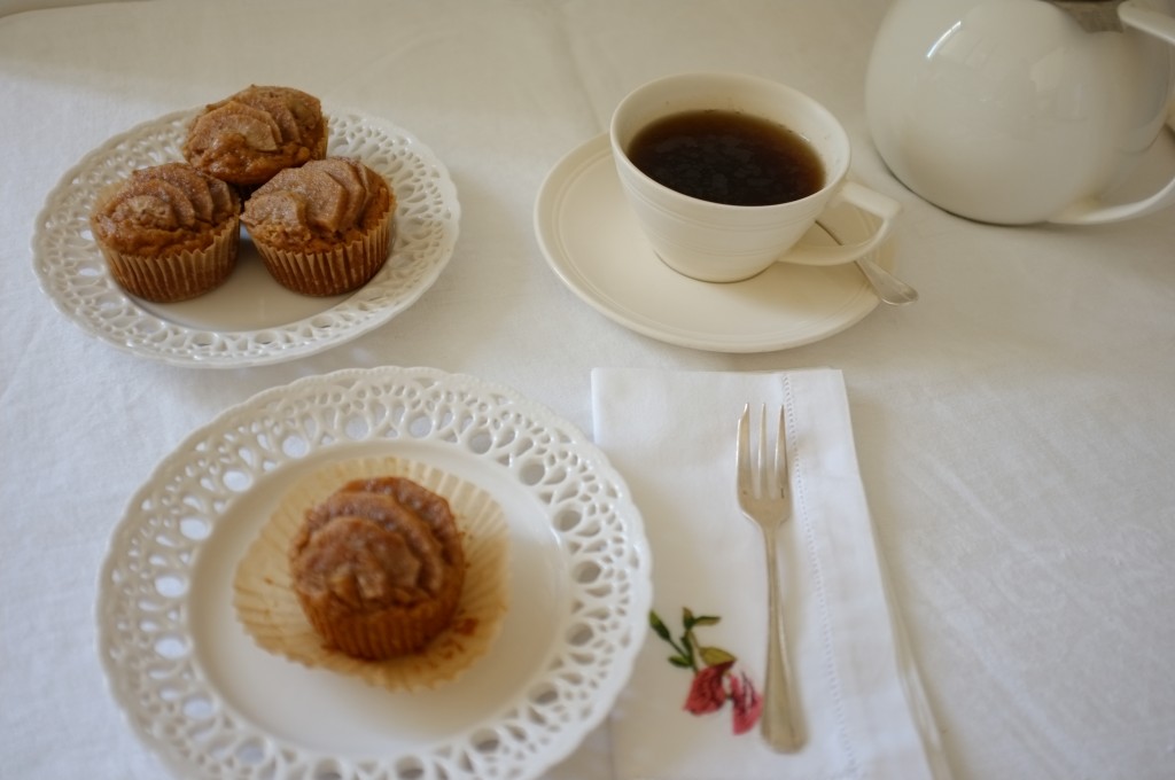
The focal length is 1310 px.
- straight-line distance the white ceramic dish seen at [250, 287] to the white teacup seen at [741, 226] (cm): 22.1
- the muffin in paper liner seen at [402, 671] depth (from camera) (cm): 46.1
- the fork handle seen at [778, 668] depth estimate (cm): 46.9
